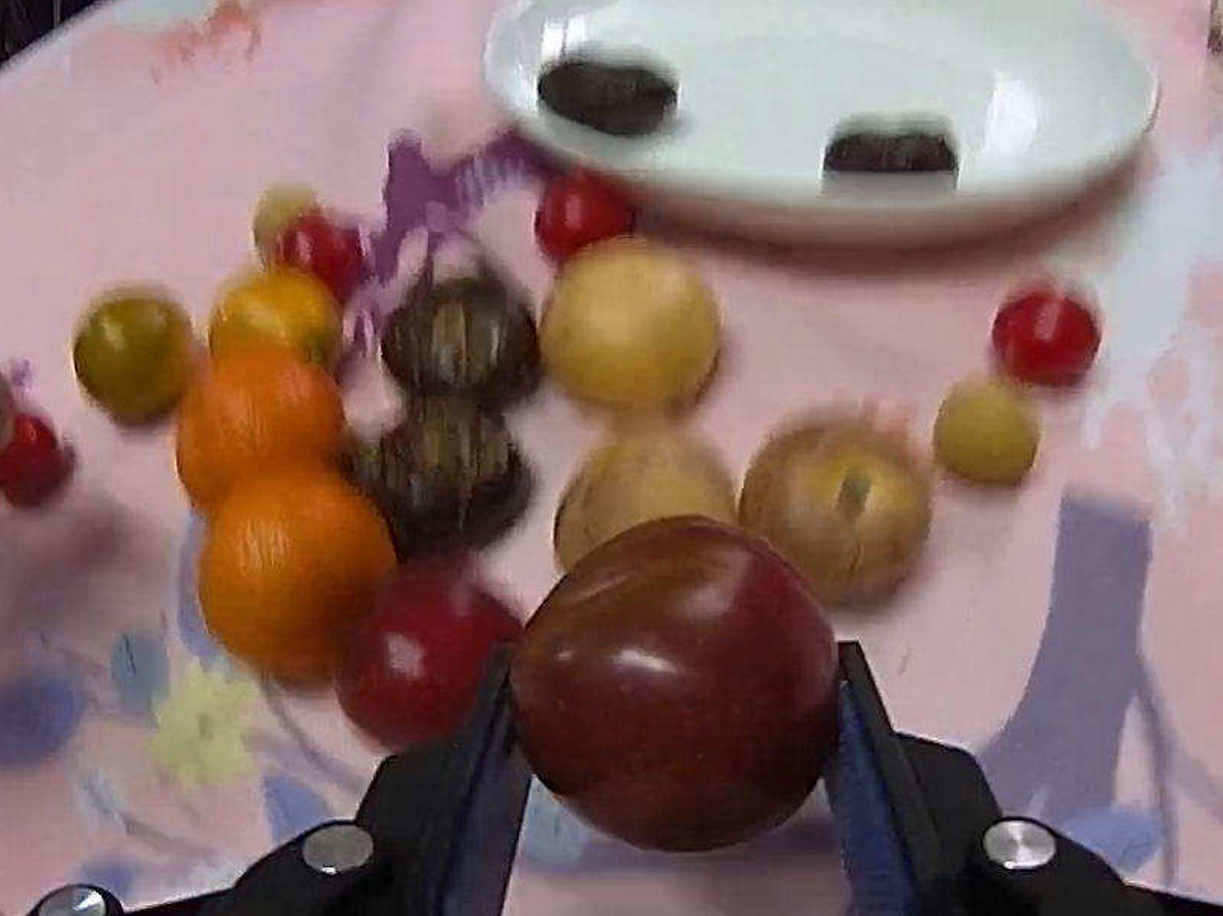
(1) which direction does the white plate at column 1061, row 53 need to be dragged to reach the dark red apple, right or left?
Solution: left
(2) Would you say the dark red apple is wider than 8.9cm?
Solution: no
(3) So to get the white plate at column 1061, row 53 to the dark red apple, are we moving it closer to the camera or farther from the camera?
Solution: closer
(4) With respect to the picture, does the white plate at column 1061, row 53 head down or up to reach the dark red apple?
Solution: down
